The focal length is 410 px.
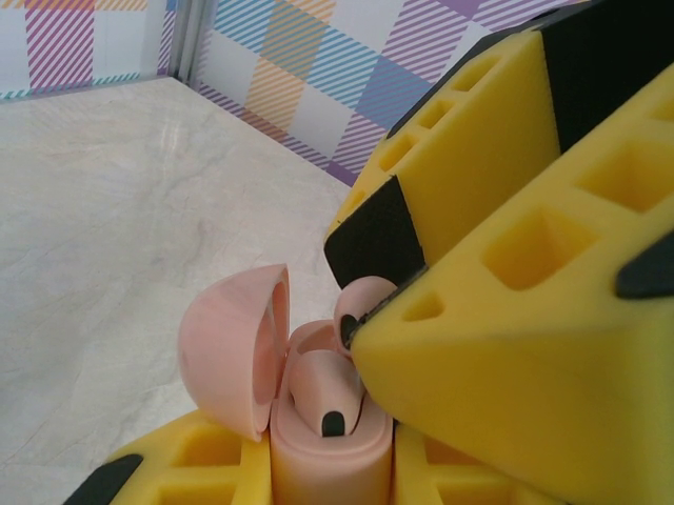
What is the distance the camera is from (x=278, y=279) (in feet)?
0.268

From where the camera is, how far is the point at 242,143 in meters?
0.572

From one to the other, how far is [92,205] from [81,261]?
0.239 feet

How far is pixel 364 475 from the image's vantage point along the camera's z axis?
6.7 centimetres

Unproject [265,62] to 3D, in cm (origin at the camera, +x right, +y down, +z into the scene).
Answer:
(-10.3, -30.2, 64.9)

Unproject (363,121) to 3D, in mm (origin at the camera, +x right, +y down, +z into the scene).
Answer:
(50, -203, 632)

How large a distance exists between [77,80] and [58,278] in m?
0.356

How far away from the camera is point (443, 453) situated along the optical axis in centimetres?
6.6

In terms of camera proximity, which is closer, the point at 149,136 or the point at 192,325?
the point at 192,325

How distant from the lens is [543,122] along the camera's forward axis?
0.085 m

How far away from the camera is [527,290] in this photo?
0.136ft

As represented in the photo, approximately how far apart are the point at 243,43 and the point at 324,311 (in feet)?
1.575

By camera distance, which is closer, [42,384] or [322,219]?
[42,384]

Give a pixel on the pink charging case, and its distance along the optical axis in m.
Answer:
[328, 453], 0.067 m

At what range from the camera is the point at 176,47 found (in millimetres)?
657

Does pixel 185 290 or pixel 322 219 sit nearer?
pixel 185 290

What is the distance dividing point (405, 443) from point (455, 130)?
0.193 ft

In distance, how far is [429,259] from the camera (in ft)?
0.299
